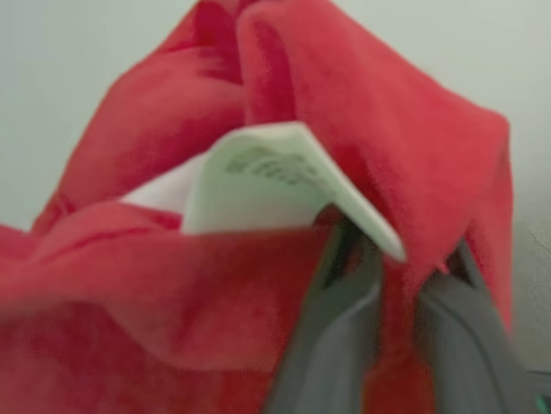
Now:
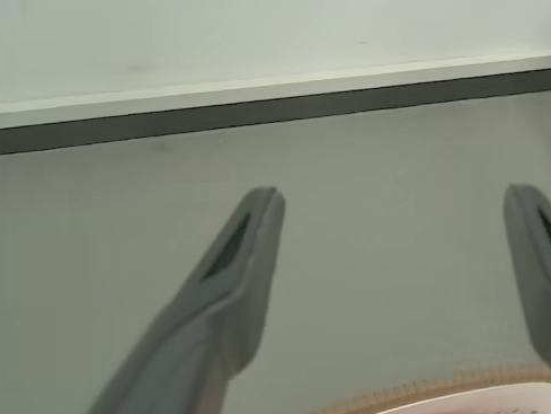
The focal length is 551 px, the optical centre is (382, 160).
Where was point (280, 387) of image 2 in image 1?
out of view
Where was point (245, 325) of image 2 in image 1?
on the gripper
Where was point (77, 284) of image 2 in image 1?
out of view
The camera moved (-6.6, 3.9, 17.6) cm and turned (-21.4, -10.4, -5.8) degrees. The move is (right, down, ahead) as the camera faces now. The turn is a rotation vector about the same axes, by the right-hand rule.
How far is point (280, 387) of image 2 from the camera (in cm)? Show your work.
Match in image 1: out of view, so can't triangulate
Depth ≈ 47.9 cm
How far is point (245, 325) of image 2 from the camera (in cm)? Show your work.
Match in image 1: it moves with the camera, so can't triangulate
Depth ≈ 8.8 cm
